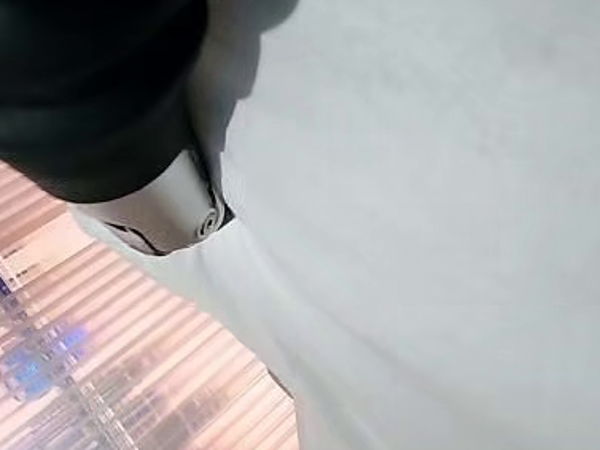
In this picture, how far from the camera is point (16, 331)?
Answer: ~89.8cm
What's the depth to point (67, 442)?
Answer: ~89.4cm
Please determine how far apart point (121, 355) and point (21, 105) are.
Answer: ~99.2cm
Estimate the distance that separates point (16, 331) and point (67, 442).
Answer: ~21.9cm
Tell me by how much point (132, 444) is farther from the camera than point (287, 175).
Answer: ~85.7cm
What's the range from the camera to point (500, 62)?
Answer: ~6.7cm
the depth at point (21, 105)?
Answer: ~6.5cm
